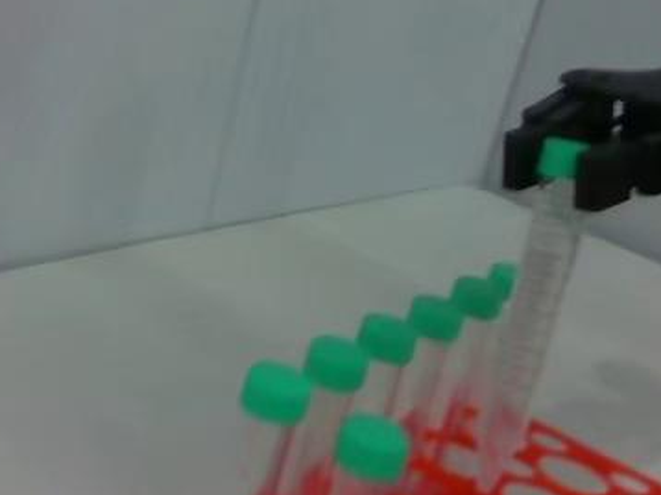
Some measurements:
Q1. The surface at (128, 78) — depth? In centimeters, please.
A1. 64.7

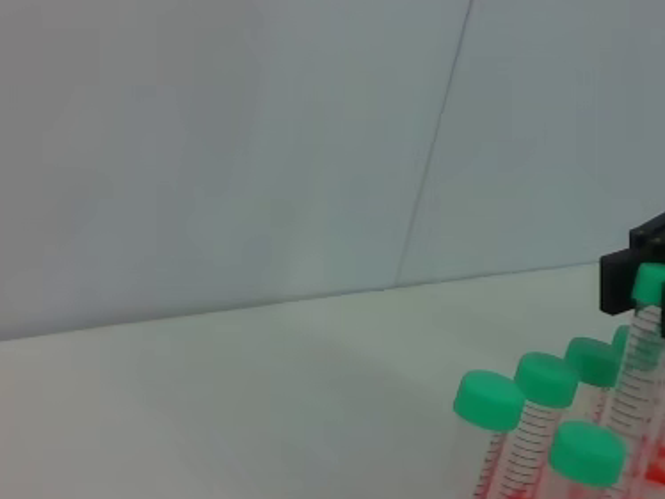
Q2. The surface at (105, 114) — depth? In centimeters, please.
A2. 54.7

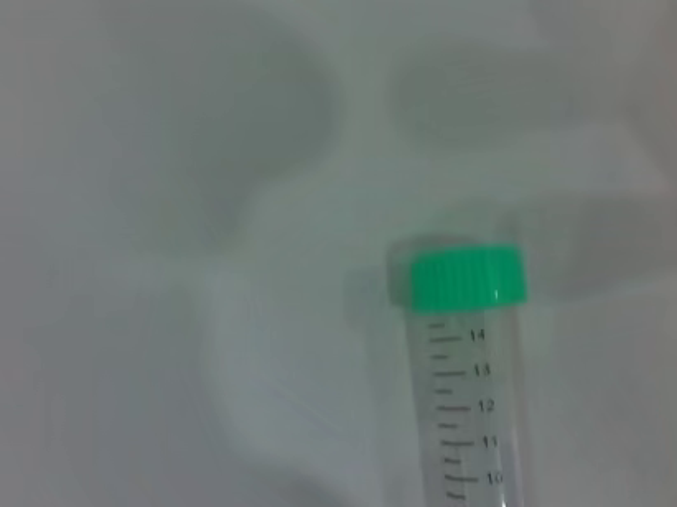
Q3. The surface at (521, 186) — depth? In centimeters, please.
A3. 20.9

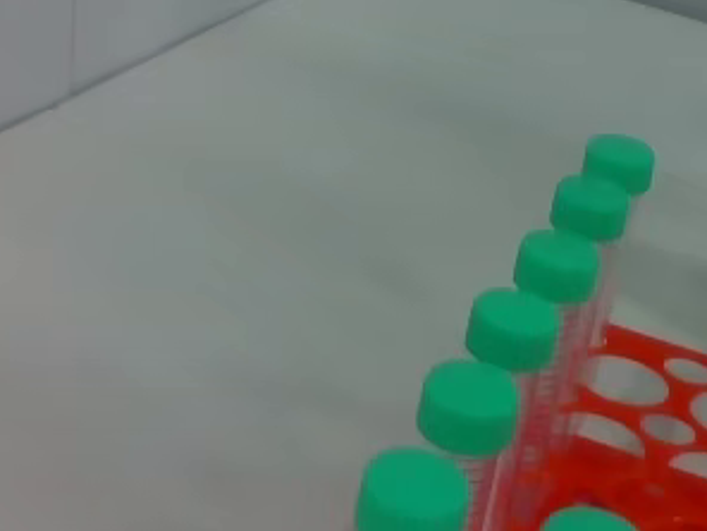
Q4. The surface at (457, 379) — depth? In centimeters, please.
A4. 30.3

